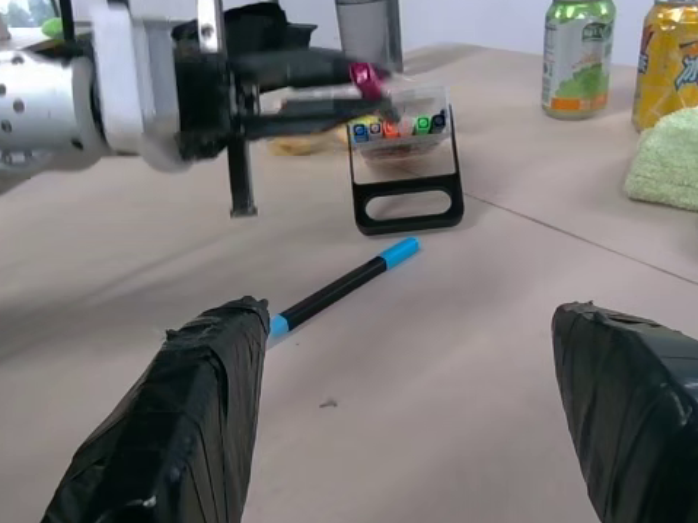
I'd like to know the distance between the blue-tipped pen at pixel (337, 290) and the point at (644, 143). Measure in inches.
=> ~10 in
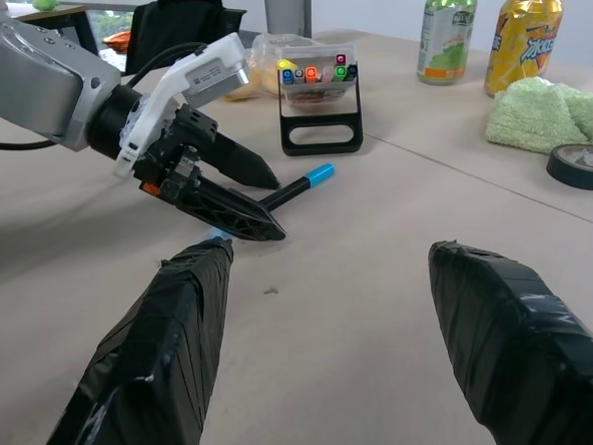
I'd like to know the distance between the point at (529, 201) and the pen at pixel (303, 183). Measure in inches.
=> ~7 in
